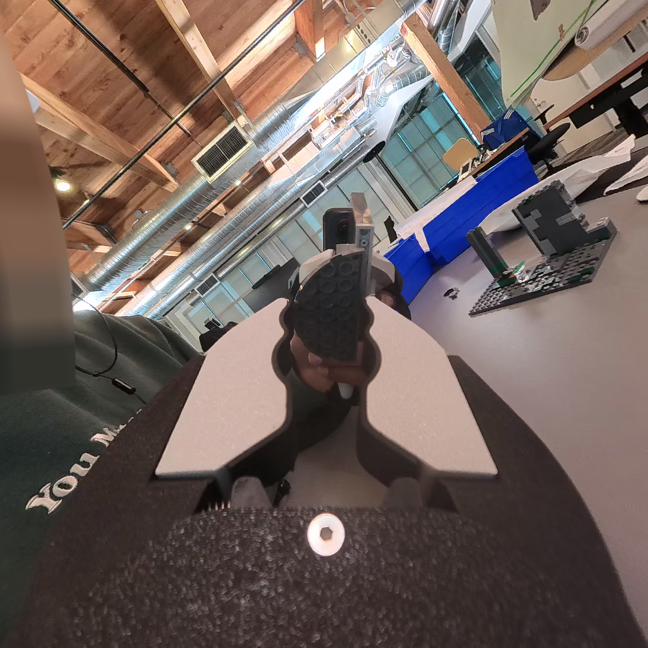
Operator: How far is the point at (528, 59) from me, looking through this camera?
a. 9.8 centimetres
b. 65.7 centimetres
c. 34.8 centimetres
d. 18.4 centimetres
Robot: c. 34.8 centimetres
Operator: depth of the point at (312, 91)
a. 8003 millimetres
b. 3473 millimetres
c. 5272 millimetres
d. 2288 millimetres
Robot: b. 3473 millimetres
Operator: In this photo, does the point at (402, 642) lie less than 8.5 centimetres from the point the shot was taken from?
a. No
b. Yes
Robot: b. Yes
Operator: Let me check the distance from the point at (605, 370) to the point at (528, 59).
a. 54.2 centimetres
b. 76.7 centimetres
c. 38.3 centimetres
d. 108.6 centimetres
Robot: c. 38.3 centimetres
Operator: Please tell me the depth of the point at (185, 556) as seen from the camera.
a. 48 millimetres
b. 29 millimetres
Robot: a. 48 millimetres
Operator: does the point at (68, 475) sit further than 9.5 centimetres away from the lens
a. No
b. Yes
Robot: b. Yes
